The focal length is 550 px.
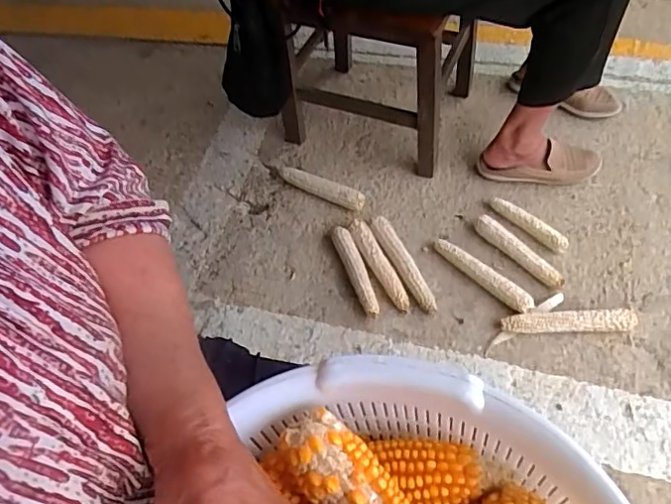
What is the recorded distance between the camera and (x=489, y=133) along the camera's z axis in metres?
1.119

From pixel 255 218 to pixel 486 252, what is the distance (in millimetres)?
429

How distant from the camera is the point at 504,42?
1266mm

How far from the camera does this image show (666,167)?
1.057 m

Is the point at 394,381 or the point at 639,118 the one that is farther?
the point at 639,118

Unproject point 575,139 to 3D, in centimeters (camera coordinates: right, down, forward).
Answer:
(48.3, -22.6, 111.1)

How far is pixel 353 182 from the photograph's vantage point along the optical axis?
107.4 centimetres

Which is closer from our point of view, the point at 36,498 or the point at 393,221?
the point at 36,498

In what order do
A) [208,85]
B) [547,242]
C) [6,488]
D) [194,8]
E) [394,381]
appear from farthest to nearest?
[194,8]
[208,85]
[547,242]
[394,381]
[6,488]

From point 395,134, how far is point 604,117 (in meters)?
0.424

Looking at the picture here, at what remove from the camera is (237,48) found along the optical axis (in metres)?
0.901

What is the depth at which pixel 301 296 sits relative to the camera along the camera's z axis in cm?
93.6

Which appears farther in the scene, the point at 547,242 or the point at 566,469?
the point at 547,242

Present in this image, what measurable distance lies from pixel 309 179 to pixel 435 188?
0.789ft

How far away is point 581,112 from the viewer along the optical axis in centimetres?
112.6

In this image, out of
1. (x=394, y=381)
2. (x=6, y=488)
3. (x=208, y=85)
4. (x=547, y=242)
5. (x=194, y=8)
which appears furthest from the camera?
(x=194, y=8)

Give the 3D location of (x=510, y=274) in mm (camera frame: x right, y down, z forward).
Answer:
(303, 39, 953)

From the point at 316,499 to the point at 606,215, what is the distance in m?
0.883

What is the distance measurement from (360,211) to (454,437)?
69.9 centimetres

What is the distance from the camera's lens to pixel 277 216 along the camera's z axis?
3.384 ft

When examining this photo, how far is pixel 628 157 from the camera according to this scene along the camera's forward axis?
108.1 cm

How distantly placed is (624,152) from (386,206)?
0.493 m

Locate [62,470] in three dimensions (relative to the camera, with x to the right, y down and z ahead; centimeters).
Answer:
(-12.8, 10.2, 25.8)
